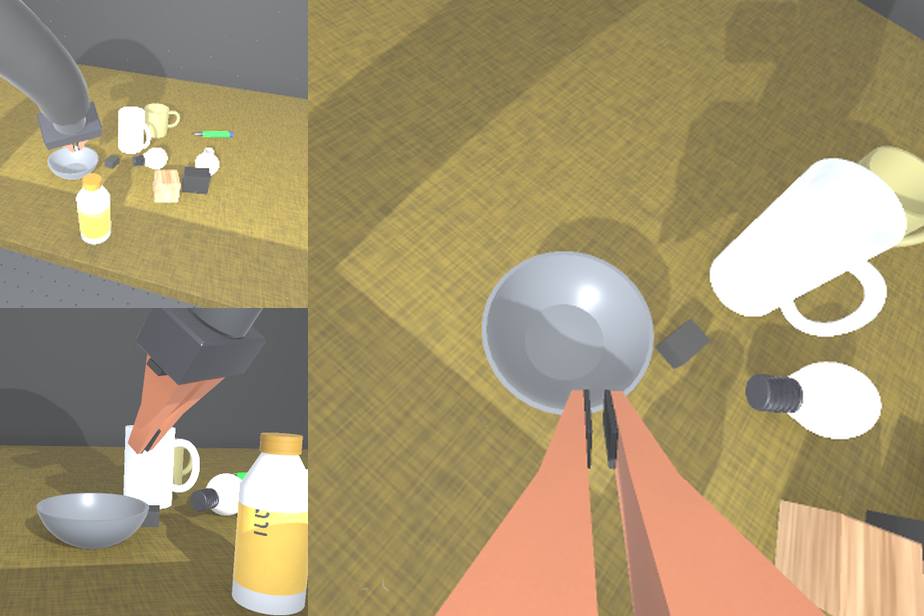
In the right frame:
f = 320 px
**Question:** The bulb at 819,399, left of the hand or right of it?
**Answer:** Right

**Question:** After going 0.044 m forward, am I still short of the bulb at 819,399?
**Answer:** Yes

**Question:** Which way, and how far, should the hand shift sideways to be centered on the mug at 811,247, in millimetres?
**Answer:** Right by 135 mm

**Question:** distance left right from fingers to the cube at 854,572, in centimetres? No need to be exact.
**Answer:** Right by 14 cm

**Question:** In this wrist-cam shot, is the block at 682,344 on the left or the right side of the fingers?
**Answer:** Right

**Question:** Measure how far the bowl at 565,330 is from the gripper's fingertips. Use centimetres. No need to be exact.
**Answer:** 12 cm

